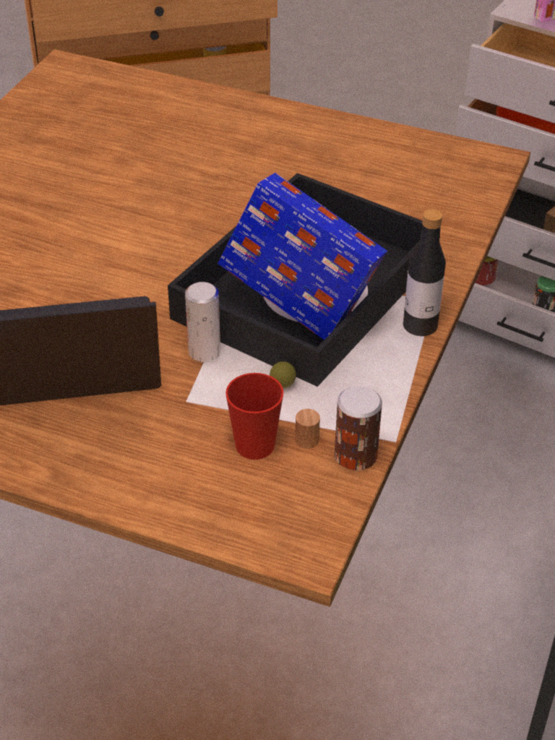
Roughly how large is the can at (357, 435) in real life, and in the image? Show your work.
True size ≈ 13.2 cm
Edge pixels: (355, 470), (360, 386)
Size in the image = √((360 - 355)² + (470 - 386)²) = 84 px
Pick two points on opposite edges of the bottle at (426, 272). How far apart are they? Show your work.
True size ≈ 5.8 cm
Edge pixels: (408, 270), (444, 274)
Size in the image = √((444 - 408)² + (274 - 270)²) = 36 px
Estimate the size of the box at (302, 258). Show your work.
True size ≈ 23.3 cm
Edge pixels: (241, 215), (358, 297)
Size in the image = √((358 - 241)² + (297 - 215)²) = 143 px
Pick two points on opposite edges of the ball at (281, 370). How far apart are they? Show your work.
True size ≈ 4.0 cm
Edge pixels: (274, 364), (293, 382)
Size in the image = √((293 - 274)² + (382 - 364)²) = 26 px
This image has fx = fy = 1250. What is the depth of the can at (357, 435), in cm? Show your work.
Distance from the camera = focal length · true size / size in the image = 1250 · 13.2 / 84 = 196.4 cm
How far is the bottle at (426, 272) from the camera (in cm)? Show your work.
Distance from the camera = focal length · true size / size in the image = 1250 · 5.8 / 36 = 201.4 cm
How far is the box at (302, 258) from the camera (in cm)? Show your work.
Distance from the camera = focal length · true size / size in the image = 1250 · 23.3 / 143 = 203.7 cm
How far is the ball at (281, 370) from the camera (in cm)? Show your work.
Distance from the camera = focal length · true size / size in the image = 1250 · 4.0 / 26 = 192.3 cm
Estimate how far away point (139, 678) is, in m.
2.691
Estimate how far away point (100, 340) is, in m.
1.897
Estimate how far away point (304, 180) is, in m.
2.326
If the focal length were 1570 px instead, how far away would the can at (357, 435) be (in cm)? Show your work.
Distance from the camera = focal length · true size / size in the image = 1570 · 13.2 / 84 = 246.7 cm
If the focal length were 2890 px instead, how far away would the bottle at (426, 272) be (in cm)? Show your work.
Distance from the camera = focal length · true size / size in the image = 2890 · 5.8 / 36 = 465.6 cm
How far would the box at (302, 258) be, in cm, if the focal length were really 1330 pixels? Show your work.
Distance from the camera = focal length · true size / size in the image = 1330 · 23.3 / 143 = 216.7 cm
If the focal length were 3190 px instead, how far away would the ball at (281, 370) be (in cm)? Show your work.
Distance from the camera = focal length · true size / size in the image = 3190 · 4.0 / 26 = 490.8 cm
